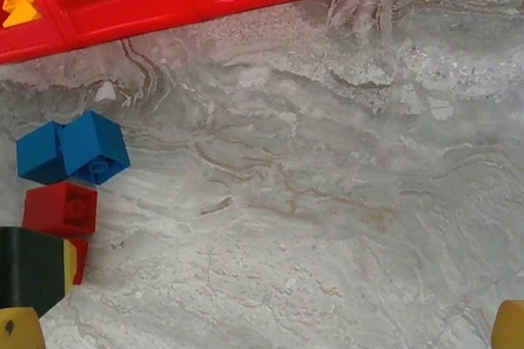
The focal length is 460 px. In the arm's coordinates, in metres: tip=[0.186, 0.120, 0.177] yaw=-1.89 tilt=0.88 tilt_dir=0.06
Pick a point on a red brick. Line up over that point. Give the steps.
Red brick: pixel (60, 209)
Where the gripper would land: (401, 323)
Error right in the picture ≈ -0.213 m
Error up in the picture ≈ 0.076 m
Picture right, in the arm's axes = (cos(yaw), sin(yaw)) = (cos(-1.89), sin(-1.89)) = (-0.314, -0.949)
Picture up, in the arm's axes = (-sin(yaw), cos(yaw)) = (0.949, -0.314)
Move = error right * picture right + error up * picture up = -0.213 * (-0.314, -0.949) + 0.076 * (0.949, -0.314) = (0.139, 0.178) m
Target = tip + move = (0.186, 0.120) + (0.139, 0.178) = (0.325, 0.298) m
Length of the move = sqrt(0.139^2 + 0.178^2) = 0.226 m
Lined up before moving (within 0.02 m)? 0.226 >= 0.02, so no
